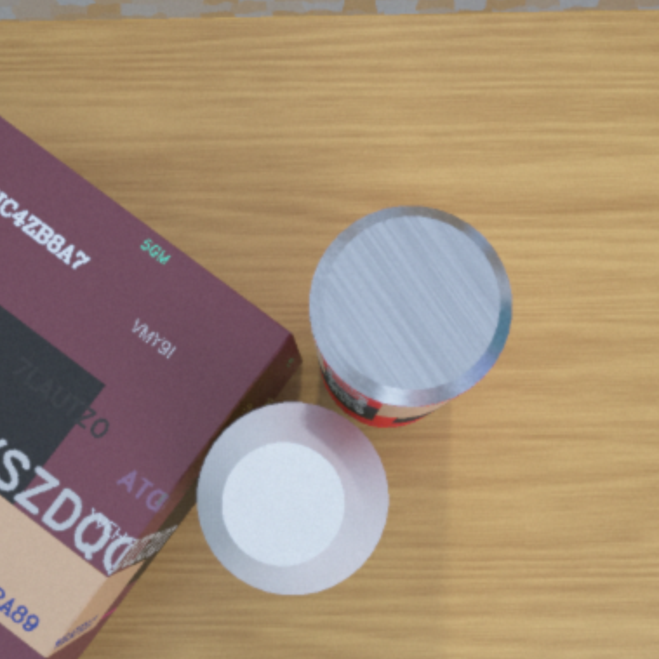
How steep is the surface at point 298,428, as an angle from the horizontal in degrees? ~62 deg
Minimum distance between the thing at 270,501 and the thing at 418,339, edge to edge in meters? ~0.006 m
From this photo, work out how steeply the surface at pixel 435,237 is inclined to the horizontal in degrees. ~0 deg
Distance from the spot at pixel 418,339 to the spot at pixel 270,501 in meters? ~0.055 m
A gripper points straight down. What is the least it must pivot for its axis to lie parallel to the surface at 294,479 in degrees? ~90 deg
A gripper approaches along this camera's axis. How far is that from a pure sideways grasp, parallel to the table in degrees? ~81 deg
